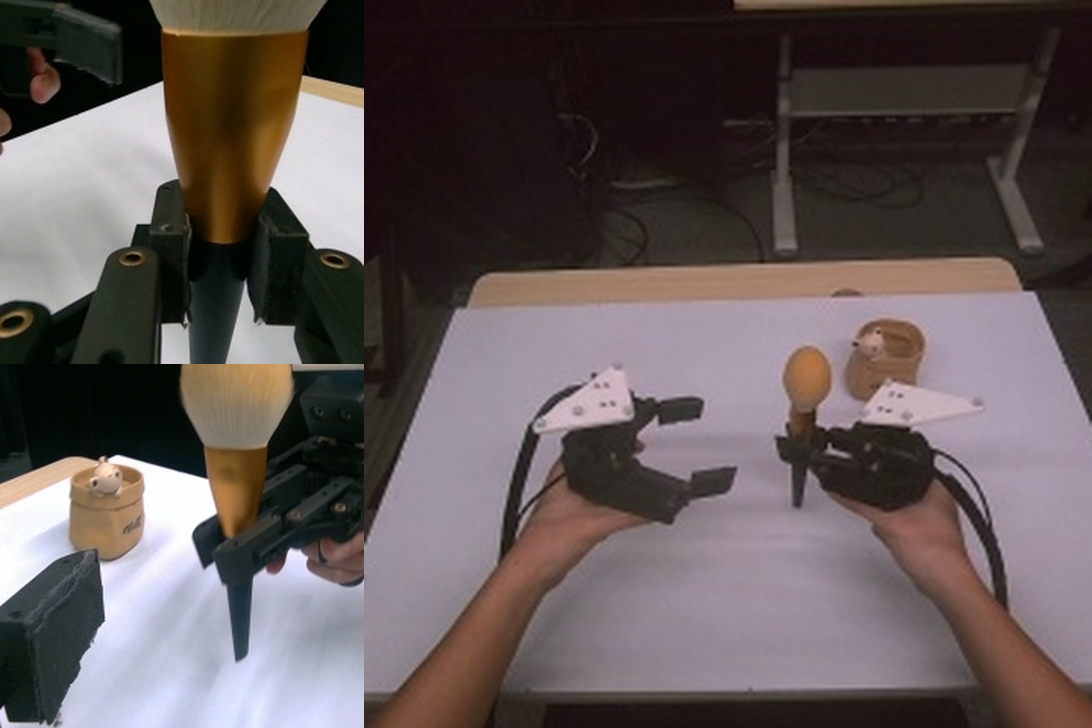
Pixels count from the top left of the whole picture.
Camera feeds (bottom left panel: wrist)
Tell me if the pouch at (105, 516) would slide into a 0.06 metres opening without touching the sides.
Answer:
Nope.
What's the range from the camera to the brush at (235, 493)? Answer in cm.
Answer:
Roughly 15.9 centimetres from the viewpoint.
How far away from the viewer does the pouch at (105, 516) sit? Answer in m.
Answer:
About 0.323 metres.
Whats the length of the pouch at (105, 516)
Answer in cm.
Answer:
Probably 10.2 centimetres.
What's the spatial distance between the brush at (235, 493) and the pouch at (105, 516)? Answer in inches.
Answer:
Estimated: 7.9 inches.
